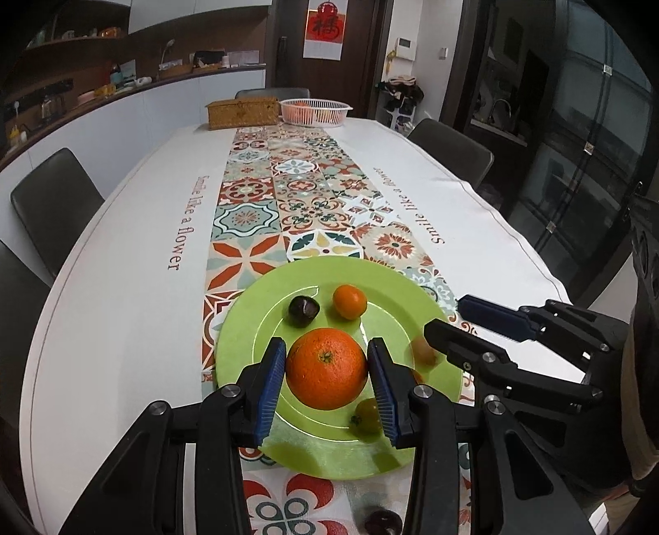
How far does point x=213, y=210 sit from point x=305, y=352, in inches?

About 13.2 in.

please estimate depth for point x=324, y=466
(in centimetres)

About 14.0 cm.

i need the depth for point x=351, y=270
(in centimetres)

About 27.3 cm.

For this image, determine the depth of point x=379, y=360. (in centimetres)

About 10.0 cm.

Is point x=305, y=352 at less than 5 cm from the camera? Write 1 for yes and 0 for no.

0

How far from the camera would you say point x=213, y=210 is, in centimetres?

About 36.1 cm.

